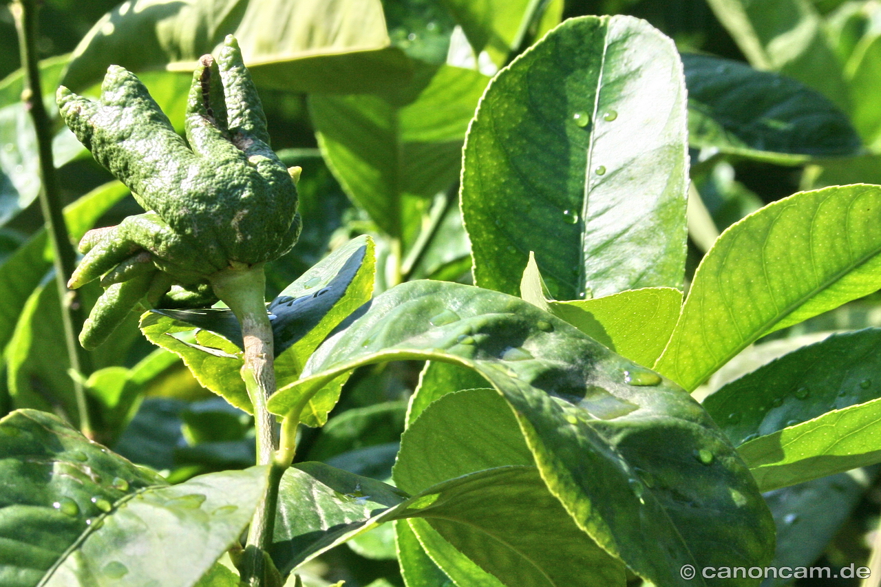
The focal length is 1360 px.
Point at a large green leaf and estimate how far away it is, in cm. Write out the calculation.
Position in the image: (581, 164)
Endpoints: (551, 294), (615, 18)
Size in the image = sqrt((615 - 551)**2 + (294 - 18)**2) = 283 px
Real size ~ 8.9 cm
Depth = focal length * real size / size in the image = 1360 * 8.9 / 283 = 42.8 cm
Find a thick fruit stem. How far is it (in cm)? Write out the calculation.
Position in the image: (258, 391)
Endpoints: (248, 266), (261, 583)
Size in the image = sqrt((261 - 248)**2 + (583 - 266)**2) = 317 px
Real size ~ 8.2 cm
Depth = focal length * real size / size in the image = 1360 * 8.2 / 317 = 35.2 cm
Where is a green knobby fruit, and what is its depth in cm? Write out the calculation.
Position in the image: (182, 190)
Endpoints: (100, 343), (229, 36)
Size in the image = sqrt((229 - 100)**2 + (343 - 36)**2) = 333 px
Real size ~ 8.4 cm
Depth = focal length * real size / size in the image = 1360 * 8.4 / 333 = 34.3 cm
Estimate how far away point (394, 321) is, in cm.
33.0
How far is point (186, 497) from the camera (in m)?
0.32
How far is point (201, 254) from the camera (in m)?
0.34
